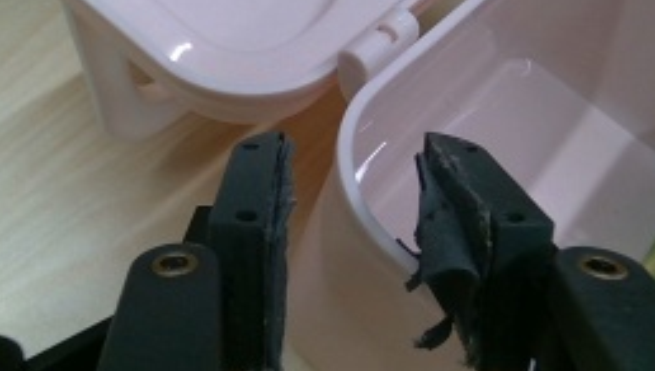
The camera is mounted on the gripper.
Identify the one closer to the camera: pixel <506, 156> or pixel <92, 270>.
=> pixel <92, 270>
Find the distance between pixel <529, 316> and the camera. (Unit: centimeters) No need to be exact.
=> 8 cm
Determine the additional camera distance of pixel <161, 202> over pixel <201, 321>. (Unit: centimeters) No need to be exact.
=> 17 cm
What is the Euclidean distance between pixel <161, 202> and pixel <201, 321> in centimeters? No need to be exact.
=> 18 cm
